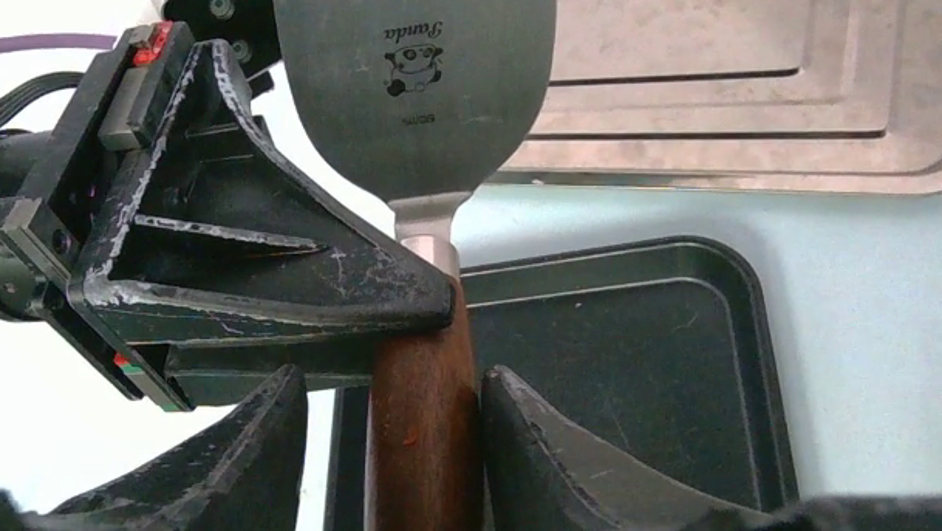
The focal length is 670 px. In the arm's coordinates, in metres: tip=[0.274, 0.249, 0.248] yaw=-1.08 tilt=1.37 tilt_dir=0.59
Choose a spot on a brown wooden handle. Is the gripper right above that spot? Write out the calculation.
Brown wooden handle: at (424, 421)
Spot straight below the gripper: (392, 383)
Gap right in the image ≈ 0.010 m
Gap up in the image ≈ -0.012 m
Image right, in the arm's axes = (cos(yaw), sin(yaw)) = (cos(-1.08), sin(-1.08)) = (0.471, -0.882)
Image up, in the arm's axes = (-sin(yaw), cos(yaw)) = (0.882, 0.471)
Move = gap right * image right + gap up * image up = 0.010 * (0.471, -0.882) + (-0.012) * (0.882, 0.471) = (-0.006, -0.014) m
New position = tip + move = (0.274, 0.249) + (-0.006, -0.014) = (0.268, 0.235) m
Length of the move = sqrt((-0.006)^2 + (-0.014)^2) = 0.015 m
Lined up (within 0.02 m)? 0.015 < 0.02, so yes
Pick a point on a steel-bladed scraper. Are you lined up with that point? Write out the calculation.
Steel-bladed scraper: at (415, 39)
Spot straight below the gripper: (392, 383)
Gap right in the image ≈ 0.006 m
Gap up in the image ≈ 0.108 m
Image right, in the arm's axes = (cos(yaw), sin(yaw)) = (cos(-1.08), sin(-1.08)) = (0.471, -0.882)
Image up, in the arm's axes = (-sin(yaw), cos(yaw)) = (0.882, 0.471)
Move = gap right * image right + gap up * image up = 0.006 * (0.471, -0.882) + 0.108 * (0.882, 0.471) = (0.098, 0.046) m
New position = tip + move = (0.274, 0.249) + (0.098, 0.046) = (0.372, 0.295) m
Length of the move = sqrt(0.098^2 + 0.046^2) = 0.108 m
Lined up (within 0.02 m)? 0.108 >= 0.02, so no
